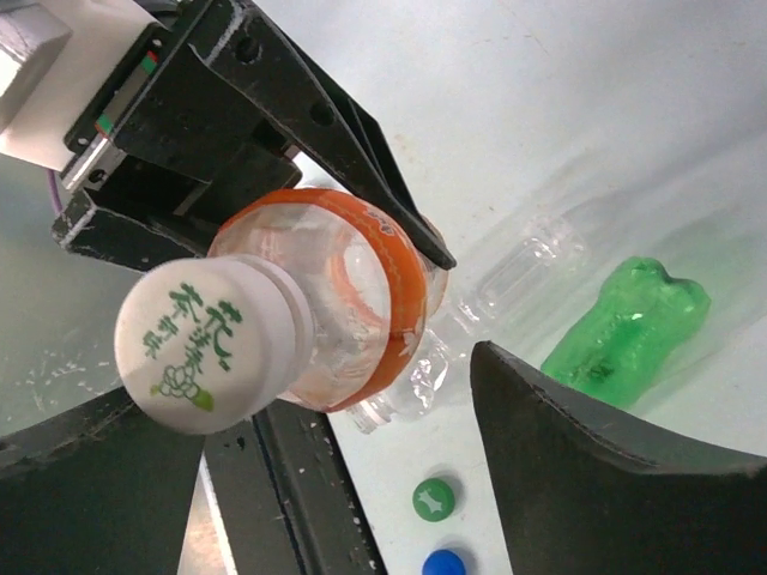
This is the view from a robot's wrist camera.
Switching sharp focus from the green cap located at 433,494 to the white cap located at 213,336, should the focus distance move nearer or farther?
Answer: Nearer.
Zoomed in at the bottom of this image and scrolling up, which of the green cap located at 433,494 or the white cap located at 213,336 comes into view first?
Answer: The green cap.
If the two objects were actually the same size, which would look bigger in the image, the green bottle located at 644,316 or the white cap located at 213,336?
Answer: The white cap.
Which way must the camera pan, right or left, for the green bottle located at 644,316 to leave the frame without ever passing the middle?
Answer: Left.
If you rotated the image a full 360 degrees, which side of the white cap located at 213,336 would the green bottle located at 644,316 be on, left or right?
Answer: Right.
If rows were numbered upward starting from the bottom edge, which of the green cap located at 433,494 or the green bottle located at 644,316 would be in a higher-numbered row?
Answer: The green bottle.
